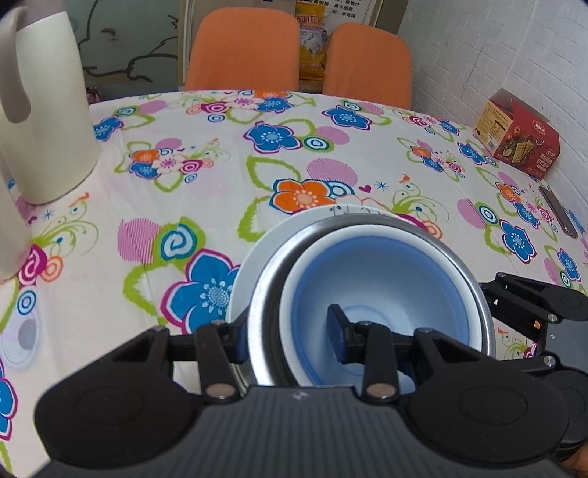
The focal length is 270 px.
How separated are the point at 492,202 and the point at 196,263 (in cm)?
44.8

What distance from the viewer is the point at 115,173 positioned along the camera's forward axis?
0.258 meters

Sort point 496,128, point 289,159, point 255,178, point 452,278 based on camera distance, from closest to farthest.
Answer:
point 452,278 < point 255,178 < point 289,159 < point 496,128

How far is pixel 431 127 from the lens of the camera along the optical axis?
1.691 ft

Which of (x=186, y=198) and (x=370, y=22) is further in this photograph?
(x=370, y=22)

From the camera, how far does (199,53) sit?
26.34 inches

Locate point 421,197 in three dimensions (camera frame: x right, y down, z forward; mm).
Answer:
(155, -62, 333)

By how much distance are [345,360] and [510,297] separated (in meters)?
0.124

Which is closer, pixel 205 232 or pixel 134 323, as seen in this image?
pixel 134 323

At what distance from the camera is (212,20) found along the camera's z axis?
0.617 metres

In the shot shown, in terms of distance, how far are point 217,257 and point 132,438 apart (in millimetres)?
189

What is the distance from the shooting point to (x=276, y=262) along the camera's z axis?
0.132 metres

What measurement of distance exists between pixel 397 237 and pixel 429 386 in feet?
0.336

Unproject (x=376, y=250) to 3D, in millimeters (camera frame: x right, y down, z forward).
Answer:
(41, 3, 152)

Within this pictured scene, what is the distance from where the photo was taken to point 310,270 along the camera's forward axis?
0.133 m

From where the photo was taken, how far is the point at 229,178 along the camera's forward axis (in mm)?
284

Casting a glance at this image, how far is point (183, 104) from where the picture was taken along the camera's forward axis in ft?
1.257

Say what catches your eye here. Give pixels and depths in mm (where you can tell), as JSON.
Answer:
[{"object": "white bowl", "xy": [368, 229], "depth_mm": 148}, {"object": "blue bowl", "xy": [386, 265], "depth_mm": 157}, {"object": "cream thermos jug", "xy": [44, 110]}, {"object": "red snack box", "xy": [522, 140], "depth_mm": 462}, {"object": "dark bar", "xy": [559, 213]}, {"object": "steel bowl", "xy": [265, 294], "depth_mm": 121}]
